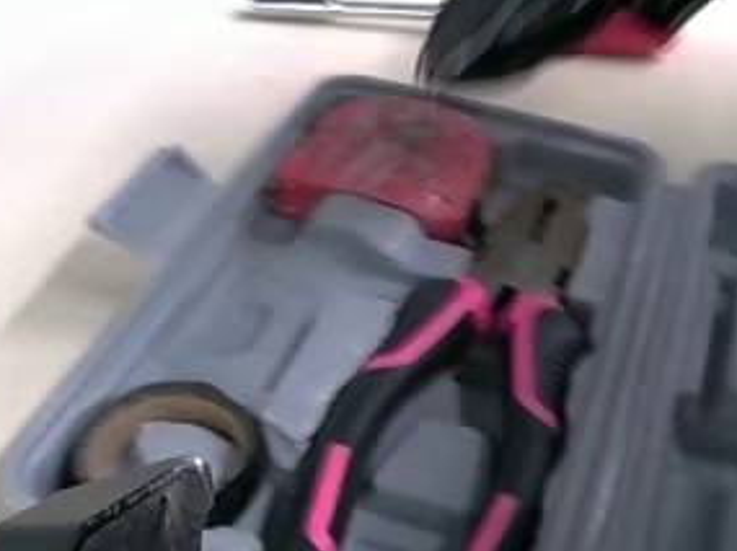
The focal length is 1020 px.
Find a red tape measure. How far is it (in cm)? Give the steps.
Location: (384, 169)
Edge pixels: (290, 149), (490, 178)
Size in the image = √((490 − 290)² + (178 − 149)²) = 202 px
Actual size ≈ 6.0 cm
Distance = focal length × actual size / size in the image = 1020 × 6.0 / 202 = 30.3 cm
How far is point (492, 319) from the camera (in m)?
0.26
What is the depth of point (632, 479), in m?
0.22
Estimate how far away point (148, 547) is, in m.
0.08
